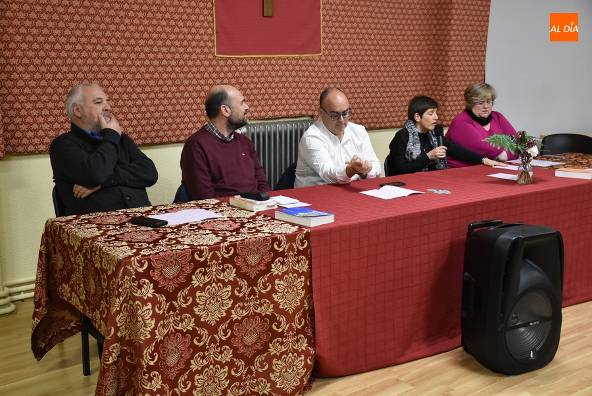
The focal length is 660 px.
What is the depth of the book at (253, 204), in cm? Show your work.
Edges: (229, 202), (277, 206)
Real size ≈ 23.8 cm
Size in pixels = √((277 − 229)² + (206 − 202)²) = 48 px
Distance = focal length × real size / size in pixels = 660 × 23.8 / 48 = 327.2 cm
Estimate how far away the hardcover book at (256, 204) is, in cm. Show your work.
Edges: (229, 202), (277, 206)
Real size ≈ 23.7 cm
Size in pixels = √((277 − 229)² + (206 − 202)²) = 48 px
Distance = focal length × real size / size in pixels = 660 × 23.7 / 48 = 325.9 cm
